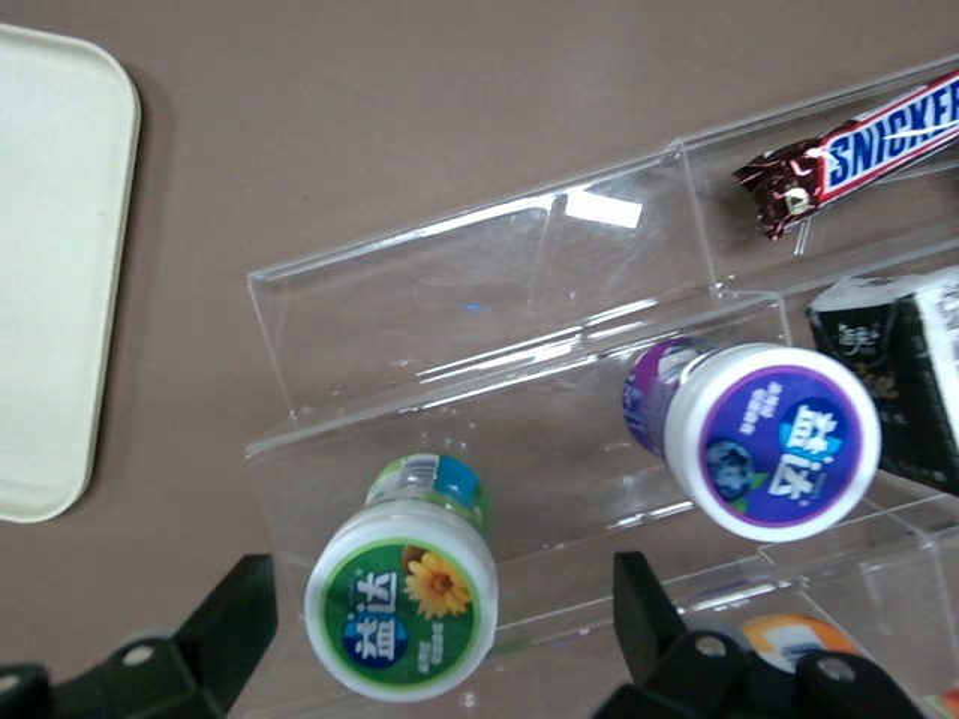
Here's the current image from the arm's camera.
Q1. Any idea how wide the blue lid at pixel (772, 441) is? Roughly is fine.
A1. 2 inches.

Q2. If you stretched a string from the green gum at pixel (403, 593) straight to the blue lid at pixel (772, 441), how long would it be? Roughly is fine.
A2. 4 inches.

